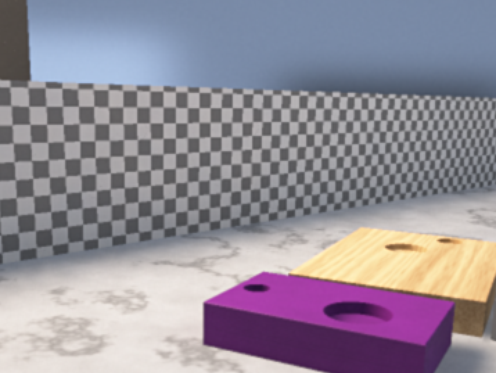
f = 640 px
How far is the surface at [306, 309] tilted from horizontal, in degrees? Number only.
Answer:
0
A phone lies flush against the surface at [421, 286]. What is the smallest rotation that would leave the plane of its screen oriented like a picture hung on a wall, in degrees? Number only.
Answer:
88
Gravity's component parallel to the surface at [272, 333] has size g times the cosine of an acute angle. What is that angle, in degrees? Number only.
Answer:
0
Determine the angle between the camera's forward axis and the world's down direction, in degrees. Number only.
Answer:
82
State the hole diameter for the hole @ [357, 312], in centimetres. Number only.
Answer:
3.9
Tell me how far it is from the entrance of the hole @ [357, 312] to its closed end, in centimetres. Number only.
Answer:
0.8
